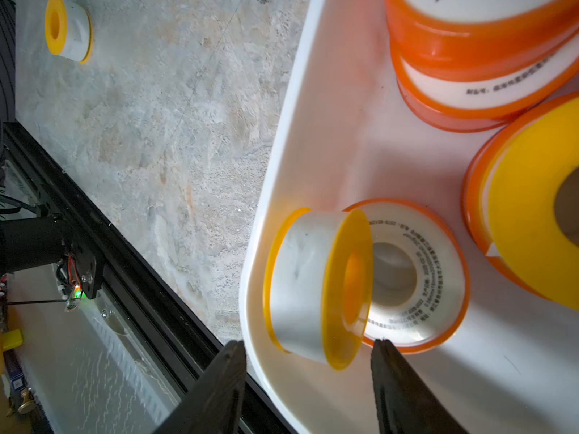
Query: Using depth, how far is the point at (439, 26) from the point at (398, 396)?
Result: 106 mm
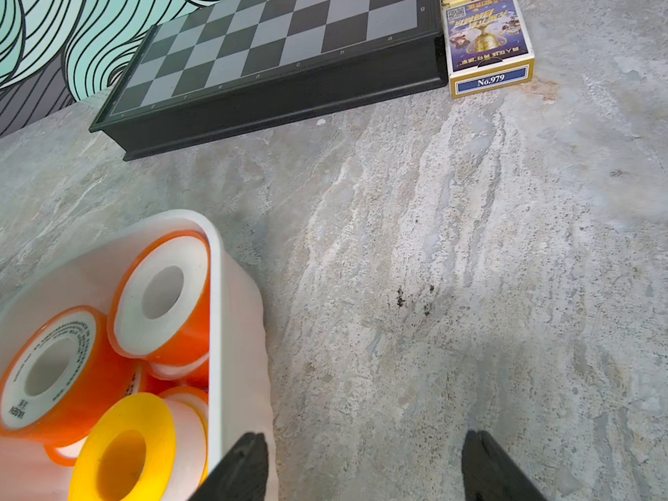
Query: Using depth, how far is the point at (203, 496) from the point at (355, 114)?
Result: 280 mm
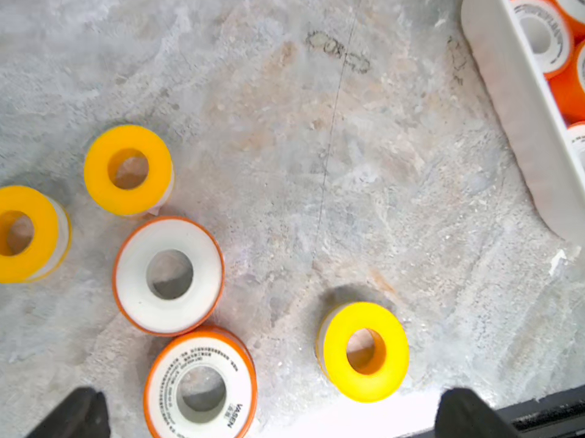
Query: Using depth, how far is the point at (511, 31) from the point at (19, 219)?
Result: 377 mm
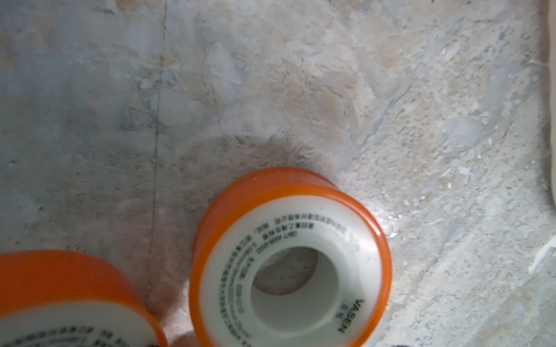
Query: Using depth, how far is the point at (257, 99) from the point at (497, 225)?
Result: 129 mm
